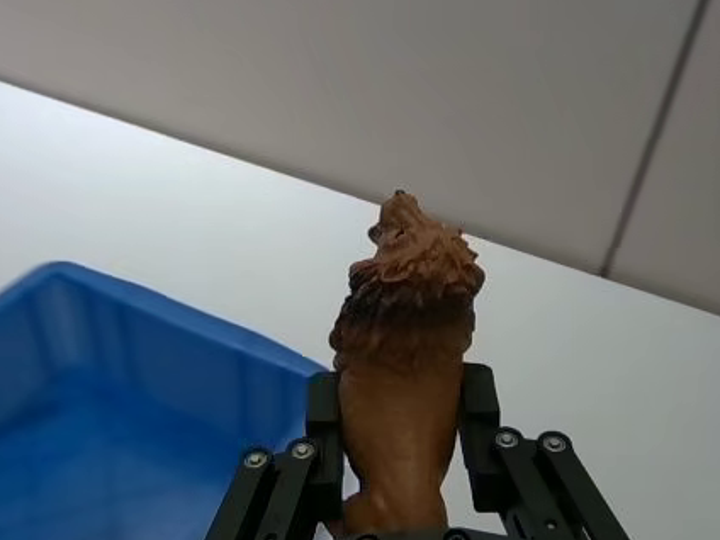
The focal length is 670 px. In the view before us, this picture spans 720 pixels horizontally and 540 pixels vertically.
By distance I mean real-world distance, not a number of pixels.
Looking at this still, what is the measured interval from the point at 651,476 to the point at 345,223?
286 millimetres

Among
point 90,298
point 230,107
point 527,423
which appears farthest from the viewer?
point 230,107

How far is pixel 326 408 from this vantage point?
0.16 meters

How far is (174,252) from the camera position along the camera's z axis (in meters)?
0.50

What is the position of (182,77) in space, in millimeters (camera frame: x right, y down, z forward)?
(-162, -177, 605)

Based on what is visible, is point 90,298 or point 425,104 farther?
point 425,104

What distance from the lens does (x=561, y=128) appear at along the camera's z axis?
18.58 inches

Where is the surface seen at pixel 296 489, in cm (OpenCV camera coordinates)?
(-1.3, 4.5, 14.2)

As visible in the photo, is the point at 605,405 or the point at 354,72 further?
the point at 354,72

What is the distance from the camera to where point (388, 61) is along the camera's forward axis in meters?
0.51

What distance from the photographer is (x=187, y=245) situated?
1.670 ft

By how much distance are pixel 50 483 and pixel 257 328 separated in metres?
0.15

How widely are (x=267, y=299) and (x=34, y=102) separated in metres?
0.36

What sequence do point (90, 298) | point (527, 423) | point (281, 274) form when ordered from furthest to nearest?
point (281, 274) > point (527, 423) > point (90, 298)

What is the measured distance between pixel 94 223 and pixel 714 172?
454mm

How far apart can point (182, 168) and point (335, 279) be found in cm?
19.1

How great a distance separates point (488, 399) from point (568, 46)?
0.35 m

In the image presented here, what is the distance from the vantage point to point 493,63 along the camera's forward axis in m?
0.47

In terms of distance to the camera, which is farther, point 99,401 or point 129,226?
point 129,226

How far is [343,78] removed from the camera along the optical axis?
531 mm

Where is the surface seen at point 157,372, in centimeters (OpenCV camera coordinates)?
(-11.0, 5.6, 37.2)

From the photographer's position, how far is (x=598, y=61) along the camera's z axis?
43.5 cm

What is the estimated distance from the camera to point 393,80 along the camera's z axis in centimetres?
51.2
